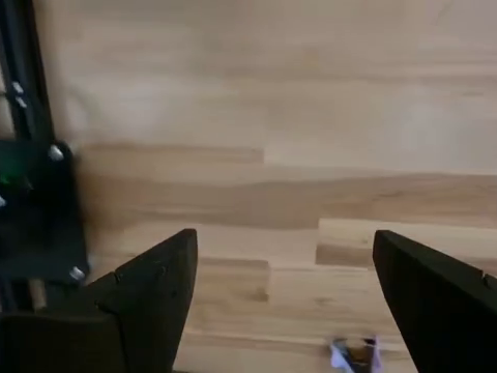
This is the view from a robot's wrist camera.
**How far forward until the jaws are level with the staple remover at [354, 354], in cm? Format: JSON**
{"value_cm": 15.8}

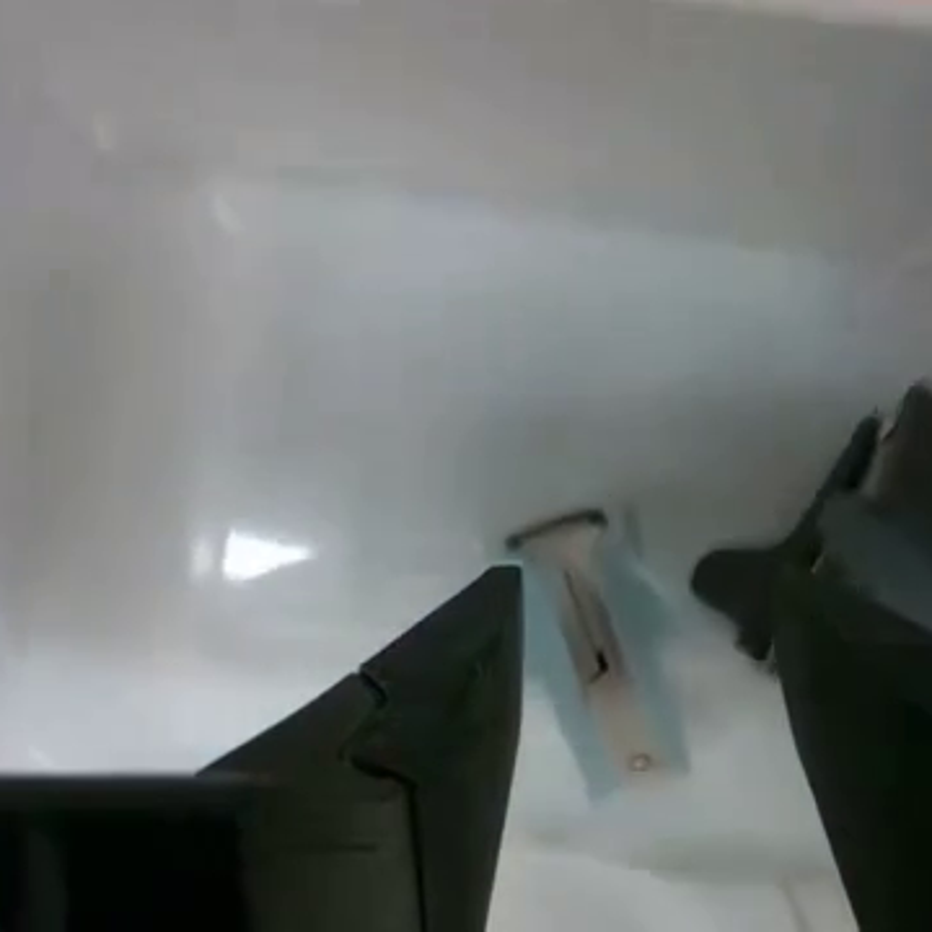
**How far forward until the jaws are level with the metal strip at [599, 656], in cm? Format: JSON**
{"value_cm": 5.2}

